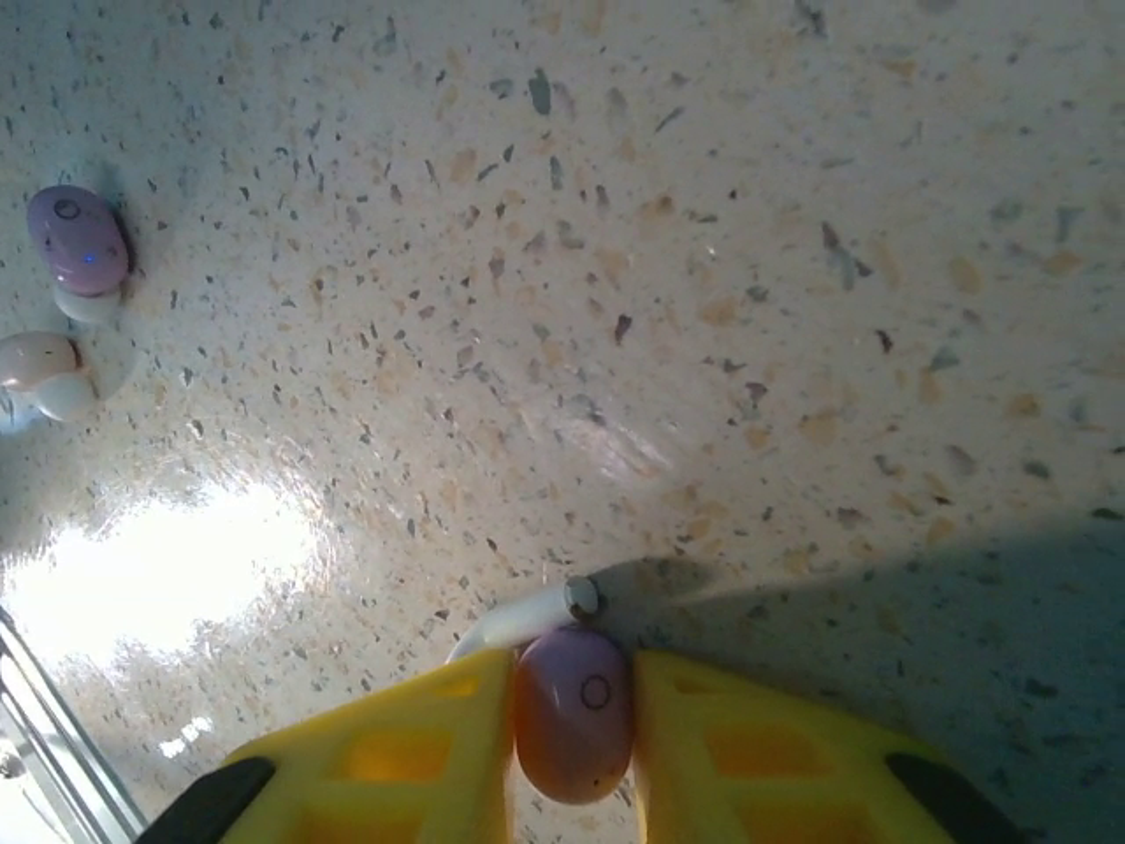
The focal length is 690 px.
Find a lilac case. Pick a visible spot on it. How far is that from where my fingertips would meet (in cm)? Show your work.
Where the fingertips would meet: pixel (575, 684), depth ≈ 9.3 cm
Lilac case: pixel (72, 224), depth ≈ 13.4 cm
Forward = object depth − fingertip depth = 13.4 − 9.3 = 4.1 cm
Right of the fingertips ≈ -9.8 cm
Down from the fingertips ≈ -7.5 cm
Distance = √(forward² + right² + down²) = √(4.1² + (-9.8)² + (-7.5)²) = 13.0 cm
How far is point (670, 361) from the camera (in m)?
0.080
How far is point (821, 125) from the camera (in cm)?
6.5
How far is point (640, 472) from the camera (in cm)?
8.6
